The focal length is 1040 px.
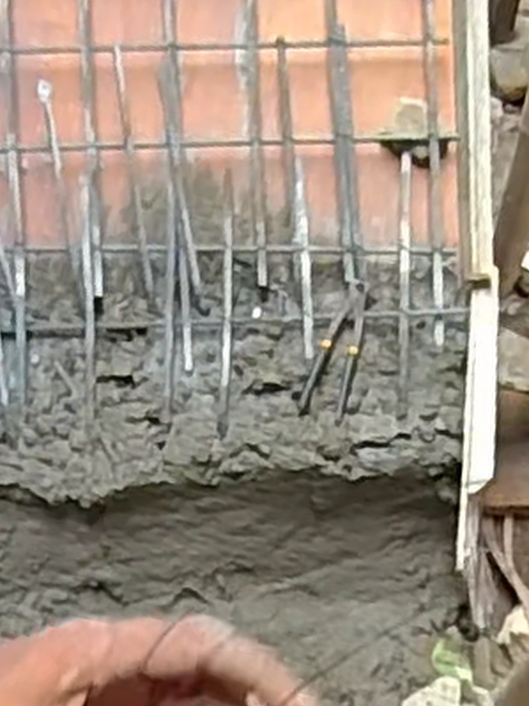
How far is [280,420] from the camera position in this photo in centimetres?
146.2

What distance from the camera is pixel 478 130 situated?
1509mm

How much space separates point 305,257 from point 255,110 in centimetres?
23.7

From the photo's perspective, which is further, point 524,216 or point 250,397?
point 524,216

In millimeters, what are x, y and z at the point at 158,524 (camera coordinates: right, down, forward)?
(-154, 248, 1502)

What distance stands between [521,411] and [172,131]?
2.355 feet

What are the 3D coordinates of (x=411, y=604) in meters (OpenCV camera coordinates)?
(0.218, 0.376, 1.586)

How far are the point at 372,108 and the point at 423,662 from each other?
0.807 m

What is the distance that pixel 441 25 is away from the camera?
1.563 meters

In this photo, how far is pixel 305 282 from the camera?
155.4 cm

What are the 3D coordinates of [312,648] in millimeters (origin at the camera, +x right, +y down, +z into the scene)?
(68, 429, 1529)

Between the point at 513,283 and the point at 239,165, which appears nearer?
the point at 239,165

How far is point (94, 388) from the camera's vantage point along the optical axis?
1497 mm

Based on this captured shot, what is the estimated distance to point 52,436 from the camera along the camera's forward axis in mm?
1462

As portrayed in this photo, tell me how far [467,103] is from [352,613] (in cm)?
76.8

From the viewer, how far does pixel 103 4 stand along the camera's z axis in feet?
5.125

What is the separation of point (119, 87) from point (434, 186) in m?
0.487

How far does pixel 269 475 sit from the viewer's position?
4.750 feet

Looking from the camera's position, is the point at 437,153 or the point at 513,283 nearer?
the point at 437,153

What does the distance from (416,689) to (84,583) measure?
0.497m

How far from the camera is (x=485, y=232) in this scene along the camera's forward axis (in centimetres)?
155.3
